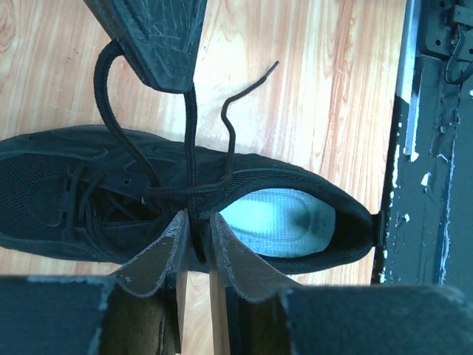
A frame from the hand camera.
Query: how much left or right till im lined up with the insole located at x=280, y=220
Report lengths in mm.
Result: 60 mm right
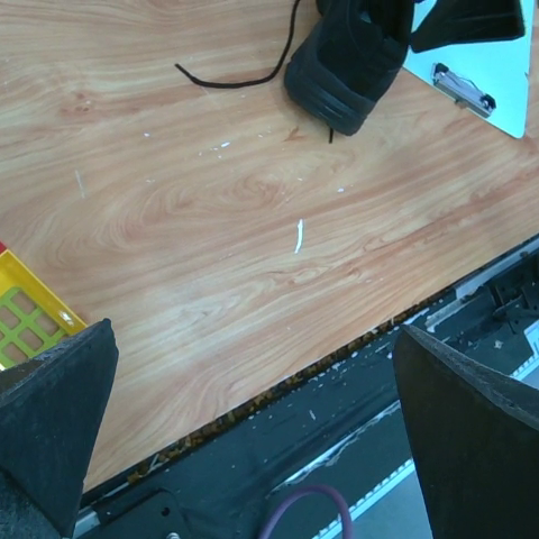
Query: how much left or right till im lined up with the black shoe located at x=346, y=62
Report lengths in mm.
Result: 77 mm right
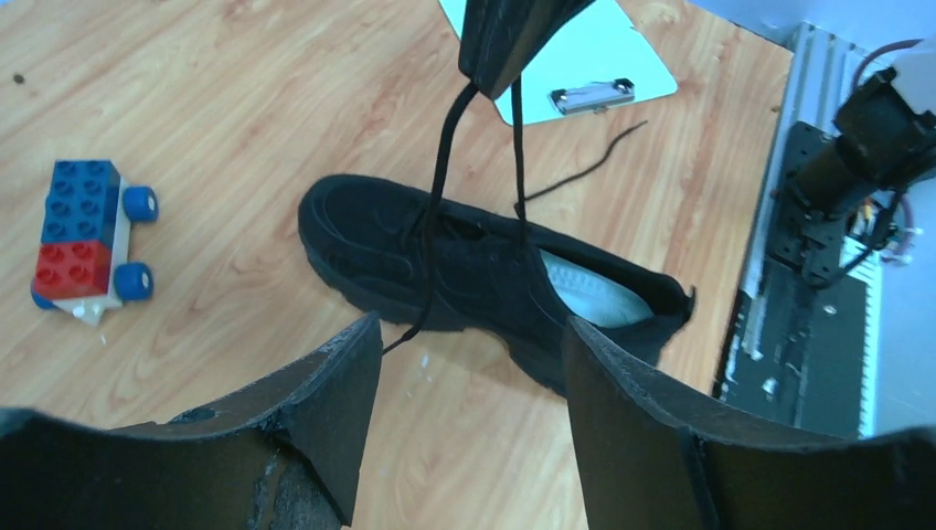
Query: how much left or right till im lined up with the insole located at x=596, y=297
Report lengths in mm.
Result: 81 mm right
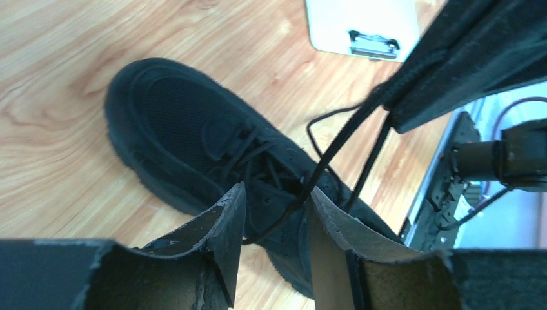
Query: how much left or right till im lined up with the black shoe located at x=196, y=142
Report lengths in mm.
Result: 50 mm left
